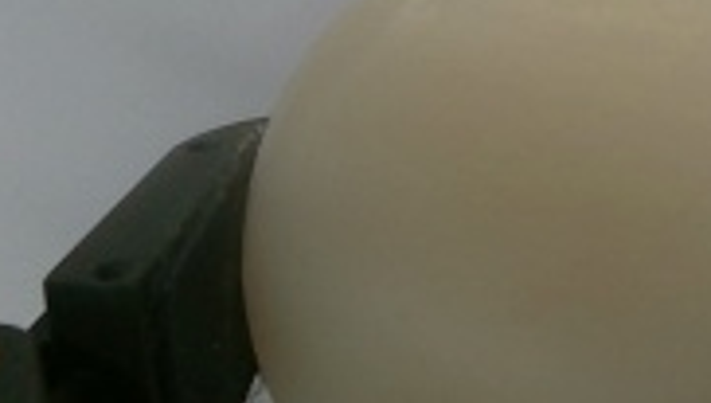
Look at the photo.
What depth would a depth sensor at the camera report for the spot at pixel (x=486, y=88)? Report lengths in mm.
about 73 millimeters
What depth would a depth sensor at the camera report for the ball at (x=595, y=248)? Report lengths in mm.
about 73 millimeters
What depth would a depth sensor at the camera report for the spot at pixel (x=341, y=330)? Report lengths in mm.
about 83 millimeters
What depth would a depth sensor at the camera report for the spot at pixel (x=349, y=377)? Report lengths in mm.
about 83 millimeters
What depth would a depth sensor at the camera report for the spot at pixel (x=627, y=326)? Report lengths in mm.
about 74 millimeters
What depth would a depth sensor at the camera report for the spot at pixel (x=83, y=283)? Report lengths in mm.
about 71 millimeters
